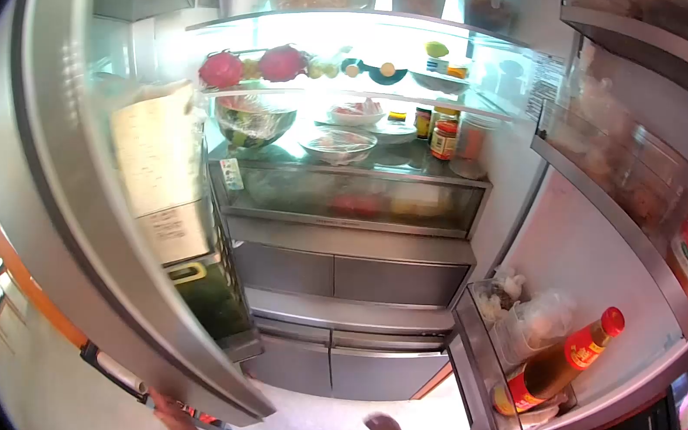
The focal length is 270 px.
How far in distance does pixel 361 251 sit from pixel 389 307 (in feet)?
0.82

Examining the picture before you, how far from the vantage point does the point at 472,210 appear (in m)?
0.63

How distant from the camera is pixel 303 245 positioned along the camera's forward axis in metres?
0.72

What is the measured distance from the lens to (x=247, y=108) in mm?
531

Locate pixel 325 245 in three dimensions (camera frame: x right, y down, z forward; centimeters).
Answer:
(-5.1, 8.2, 71.9)

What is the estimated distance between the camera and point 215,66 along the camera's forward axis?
49.5 cm

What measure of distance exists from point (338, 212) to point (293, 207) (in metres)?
0.12

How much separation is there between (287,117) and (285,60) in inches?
5.36

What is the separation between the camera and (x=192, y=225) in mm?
223

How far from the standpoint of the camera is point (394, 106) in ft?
2.85

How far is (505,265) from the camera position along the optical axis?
41.4 cm

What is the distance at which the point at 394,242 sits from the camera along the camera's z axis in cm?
69.2

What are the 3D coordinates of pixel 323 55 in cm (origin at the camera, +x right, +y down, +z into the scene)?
(-5.7, -39.7, 58.1)

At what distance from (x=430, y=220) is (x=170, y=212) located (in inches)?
26.22

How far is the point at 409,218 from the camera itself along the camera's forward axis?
726mm

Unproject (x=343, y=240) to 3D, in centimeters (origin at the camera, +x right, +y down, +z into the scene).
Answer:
(-0.1, 6.7, 70.4)
